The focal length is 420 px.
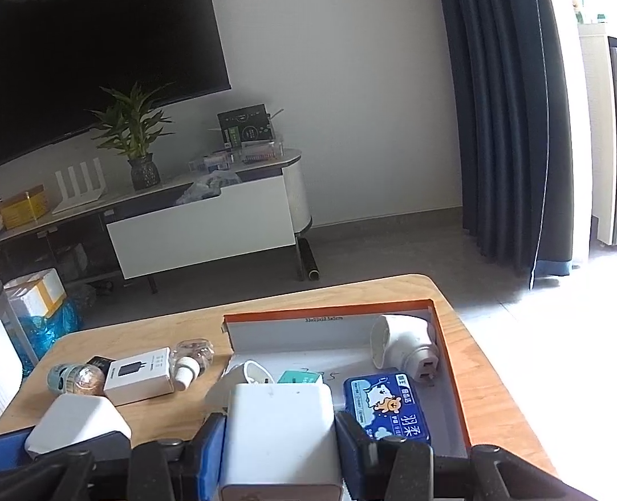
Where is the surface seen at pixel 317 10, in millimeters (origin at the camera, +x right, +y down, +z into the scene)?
(52, -947, 1476)

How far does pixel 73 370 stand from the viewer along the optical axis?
1.306ft

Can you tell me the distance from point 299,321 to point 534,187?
1.011 metres

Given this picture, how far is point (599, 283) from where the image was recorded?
120.1 centimetres

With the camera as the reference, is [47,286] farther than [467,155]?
No

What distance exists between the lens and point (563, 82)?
1014 millimetres

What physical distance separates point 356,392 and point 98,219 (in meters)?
1.603

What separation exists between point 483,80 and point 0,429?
1.501 meters

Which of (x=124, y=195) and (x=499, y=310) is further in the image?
(x=124, y=195)

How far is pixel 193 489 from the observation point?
0.264ft

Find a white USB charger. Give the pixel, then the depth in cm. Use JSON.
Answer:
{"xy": [280, 439], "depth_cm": 11.0}

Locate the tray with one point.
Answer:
(454, 377)

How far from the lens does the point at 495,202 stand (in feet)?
4.473

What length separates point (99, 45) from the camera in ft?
4.529

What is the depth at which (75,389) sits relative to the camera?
1.257 feet

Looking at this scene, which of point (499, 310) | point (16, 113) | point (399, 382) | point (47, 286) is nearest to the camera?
point (399, 382)

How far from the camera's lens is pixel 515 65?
1086 millimetres

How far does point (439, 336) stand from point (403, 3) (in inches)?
61.64

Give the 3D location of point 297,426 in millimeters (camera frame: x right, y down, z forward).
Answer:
(-3, 50, 115)
